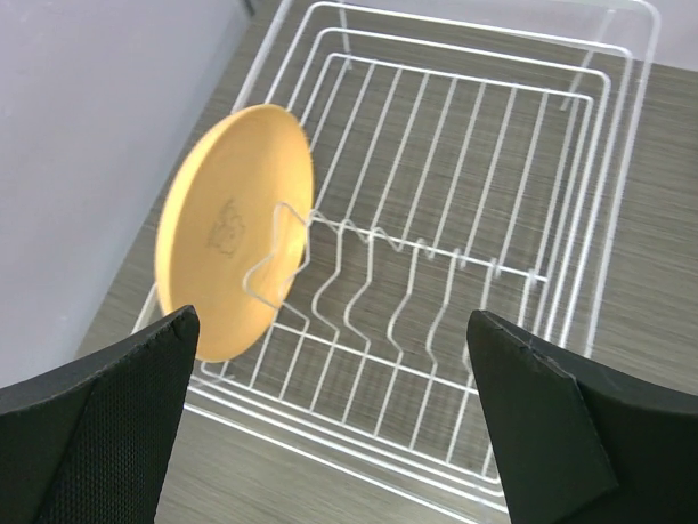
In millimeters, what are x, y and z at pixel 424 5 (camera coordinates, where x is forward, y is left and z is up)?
(488, -83, 280)

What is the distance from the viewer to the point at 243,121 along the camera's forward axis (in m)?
0.298

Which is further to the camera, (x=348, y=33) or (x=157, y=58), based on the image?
(x=348, y=33)

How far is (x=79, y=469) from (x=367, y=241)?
14.68 inches

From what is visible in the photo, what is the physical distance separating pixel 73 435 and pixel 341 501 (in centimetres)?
35.0

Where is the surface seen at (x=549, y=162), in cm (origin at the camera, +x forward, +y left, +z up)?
(43.8, -19.6, 9.7)

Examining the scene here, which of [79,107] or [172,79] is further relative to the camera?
[172,79]

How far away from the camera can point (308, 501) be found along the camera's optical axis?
15.06 inches

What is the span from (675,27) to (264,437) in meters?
0.530

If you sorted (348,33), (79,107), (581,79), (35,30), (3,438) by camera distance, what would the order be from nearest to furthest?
(3,438) → (35,30) → (79,107) → (581,79) → (348,33)

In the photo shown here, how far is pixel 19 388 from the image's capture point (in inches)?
3.27

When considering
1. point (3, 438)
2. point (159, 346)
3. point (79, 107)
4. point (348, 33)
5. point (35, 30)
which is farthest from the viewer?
point (348, 33)

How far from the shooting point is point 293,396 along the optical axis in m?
0.411

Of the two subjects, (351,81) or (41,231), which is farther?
(351,81)

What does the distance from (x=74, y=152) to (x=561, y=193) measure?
460 mm

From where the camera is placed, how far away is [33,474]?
0.068 m

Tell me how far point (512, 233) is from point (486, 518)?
24.8cm

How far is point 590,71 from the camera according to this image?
1.481 ft

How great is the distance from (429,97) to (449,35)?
0.081m

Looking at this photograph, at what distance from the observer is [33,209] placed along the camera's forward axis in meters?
0.391

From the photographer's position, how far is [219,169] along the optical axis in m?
0.305

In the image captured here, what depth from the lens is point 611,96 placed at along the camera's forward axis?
44.8cm

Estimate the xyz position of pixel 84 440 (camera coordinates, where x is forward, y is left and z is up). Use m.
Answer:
(0.081, 0.049, -0.033)
